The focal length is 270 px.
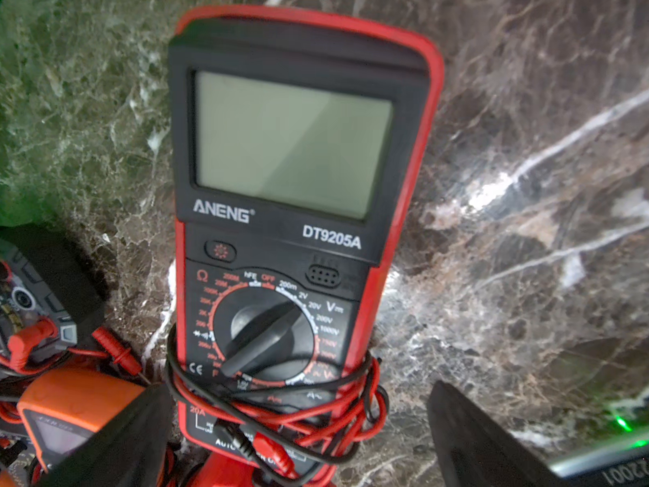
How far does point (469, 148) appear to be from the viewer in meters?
0.11

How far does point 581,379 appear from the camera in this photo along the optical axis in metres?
0.14

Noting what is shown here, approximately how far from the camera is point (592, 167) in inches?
4.33

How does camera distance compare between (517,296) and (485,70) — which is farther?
(517,296)

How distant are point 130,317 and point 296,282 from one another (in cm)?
13.9

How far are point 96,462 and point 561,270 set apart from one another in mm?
169

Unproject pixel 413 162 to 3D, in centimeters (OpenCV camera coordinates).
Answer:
(2.5, -2.2, 8.2)

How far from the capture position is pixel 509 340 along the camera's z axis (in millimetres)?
139

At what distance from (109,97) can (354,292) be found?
139mm

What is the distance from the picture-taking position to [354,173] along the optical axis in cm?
8.4

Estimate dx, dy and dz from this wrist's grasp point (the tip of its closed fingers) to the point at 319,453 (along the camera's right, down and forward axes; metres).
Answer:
(0.006, 0.033, 0.022)

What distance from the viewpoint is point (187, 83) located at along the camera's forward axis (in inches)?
3.01

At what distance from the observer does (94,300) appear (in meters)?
0.15

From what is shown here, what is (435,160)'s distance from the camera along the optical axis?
11.4 cm

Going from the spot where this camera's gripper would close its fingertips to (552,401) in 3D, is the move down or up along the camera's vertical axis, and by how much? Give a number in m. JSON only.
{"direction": "down", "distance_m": 0.023}

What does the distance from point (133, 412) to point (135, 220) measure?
0.10 metres

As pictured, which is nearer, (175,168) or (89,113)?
(175,168)

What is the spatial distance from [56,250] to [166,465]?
6.62 inches

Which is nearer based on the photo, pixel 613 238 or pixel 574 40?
pixel 574 40

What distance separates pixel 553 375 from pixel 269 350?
13.8cm

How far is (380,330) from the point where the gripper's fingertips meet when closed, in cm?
6.4

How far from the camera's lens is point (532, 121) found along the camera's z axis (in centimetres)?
10.7

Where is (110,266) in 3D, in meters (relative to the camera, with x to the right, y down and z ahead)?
(-0.131, 0.013, 0.155)

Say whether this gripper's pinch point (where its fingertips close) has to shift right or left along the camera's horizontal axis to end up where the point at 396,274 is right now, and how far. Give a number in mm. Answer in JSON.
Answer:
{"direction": "right", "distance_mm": 42}

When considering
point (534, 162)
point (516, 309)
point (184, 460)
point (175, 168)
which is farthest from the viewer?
point (184, 460)

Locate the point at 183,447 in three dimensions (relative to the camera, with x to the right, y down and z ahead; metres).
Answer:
(-0.114, 0.153, 0.209)

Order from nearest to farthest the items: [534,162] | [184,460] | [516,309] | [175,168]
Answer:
[175,168] < [534,162] < [516,309] < [184,460]
